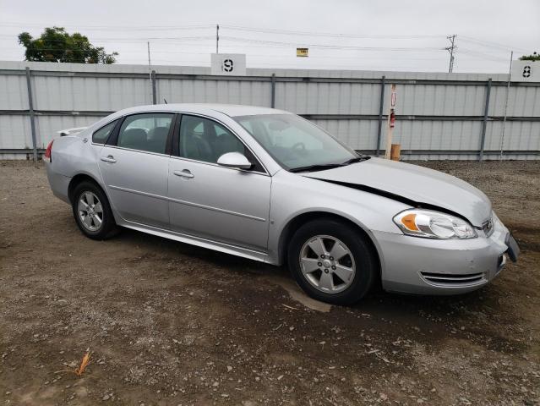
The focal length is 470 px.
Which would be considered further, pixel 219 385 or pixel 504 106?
pixel 504 106

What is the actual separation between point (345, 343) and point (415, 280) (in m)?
0.68

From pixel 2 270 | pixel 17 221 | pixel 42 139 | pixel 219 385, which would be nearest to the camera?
pixel 219 385

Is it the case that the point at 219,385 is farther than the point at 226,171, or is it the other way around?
the point at 226,171

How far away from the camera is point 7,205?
283 inches

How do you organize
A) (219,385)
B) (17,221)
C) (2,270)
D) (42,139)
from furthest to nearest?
1. (42,139)
2. (17,221)
3. (2,270)
4. (219,385)

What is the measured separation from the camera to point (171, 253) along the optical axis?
4.98 m

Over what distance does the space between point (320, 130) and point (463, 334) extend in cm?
256

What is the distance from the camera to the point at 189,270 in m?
4.50

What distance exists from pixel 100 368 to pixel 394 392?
1.74 meters

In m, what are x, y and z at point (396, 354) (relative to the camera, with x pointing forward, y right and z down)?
(3.08, 0.82, 0.98)

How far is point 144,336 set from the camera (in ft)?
10.7

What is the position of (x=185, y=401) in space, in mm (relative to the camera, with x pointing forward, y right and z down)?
(2589, -461, 1082)

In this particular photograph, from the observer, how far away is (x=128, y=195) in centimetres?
481

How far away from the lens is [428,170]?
4.64 meters

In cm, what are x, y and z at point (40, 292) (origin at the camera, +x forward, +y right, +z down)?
(396, -192, 74)

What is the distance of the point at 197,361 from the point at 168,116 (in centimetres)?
261

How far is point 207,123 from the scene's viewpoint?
4449mm

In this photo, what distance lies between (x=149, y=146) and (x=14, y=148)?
359 inches

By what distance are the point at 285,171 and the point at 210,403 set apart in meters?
1.94

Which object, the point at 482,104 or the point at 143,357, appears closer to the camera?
the point at 143,357

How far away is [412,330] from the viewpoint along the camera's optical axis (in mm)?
3403

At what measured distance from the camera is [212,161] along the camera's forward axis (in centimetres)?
427
